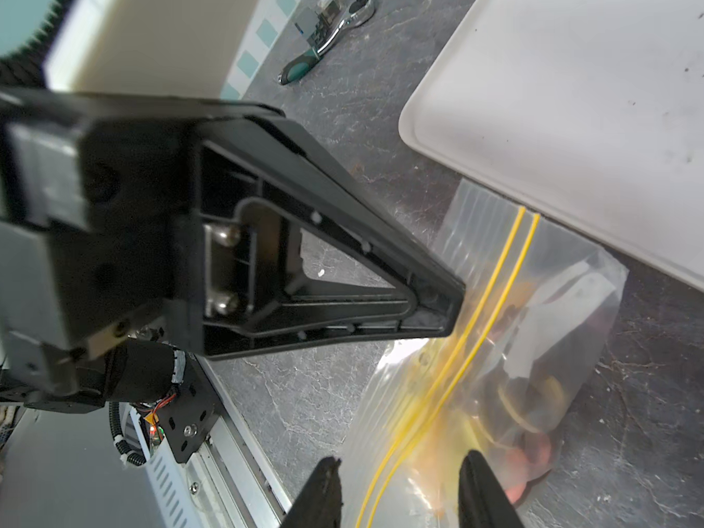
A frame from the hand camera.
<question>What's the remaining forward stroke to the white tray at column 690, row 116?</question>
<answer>Looks like 0.186m.</answer>
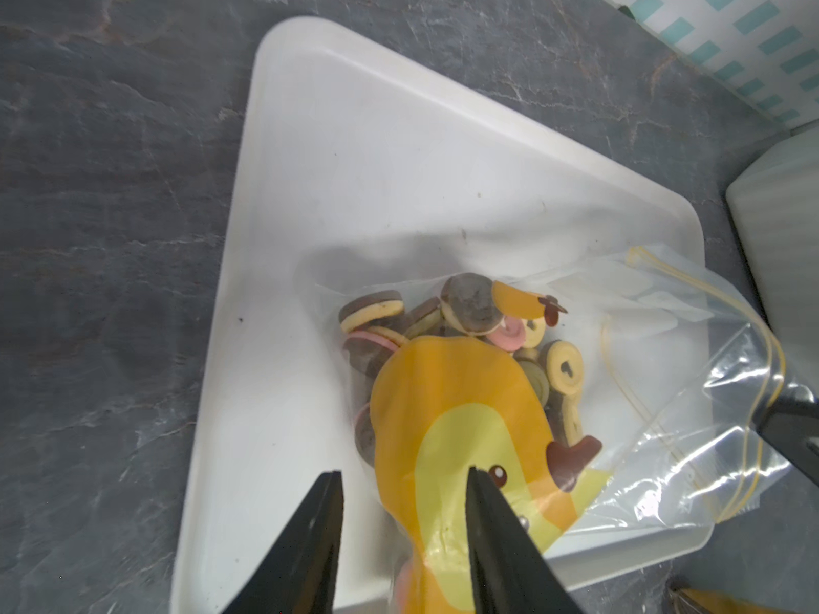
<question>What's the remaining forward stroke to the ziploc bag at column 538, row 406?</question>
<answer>Looks like 0.045m.</answer>
